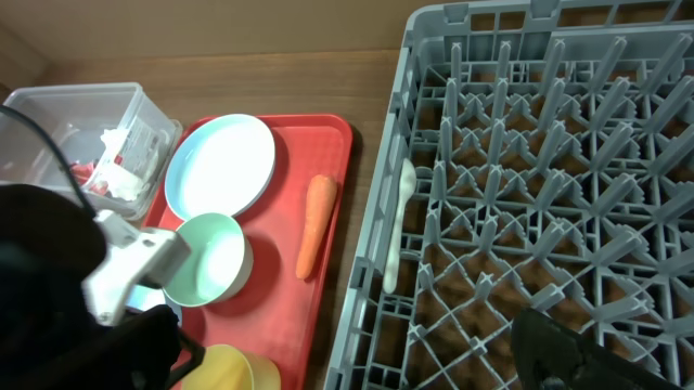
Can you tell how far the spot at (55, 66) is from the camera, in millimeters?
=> 832 millimeters, roughly.
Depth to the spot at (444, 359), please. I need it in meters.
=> Its depth is about 0.347 meters.
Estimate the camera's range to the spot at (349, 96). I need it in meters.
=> That's 0.535 meters.
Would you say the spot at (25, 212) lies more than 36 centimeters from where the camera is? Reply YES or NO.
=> NO
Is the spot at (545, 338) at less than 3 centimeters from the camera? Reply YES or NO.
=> NO
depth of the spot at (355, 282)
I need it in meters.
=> About 0.317 meters from the camera.
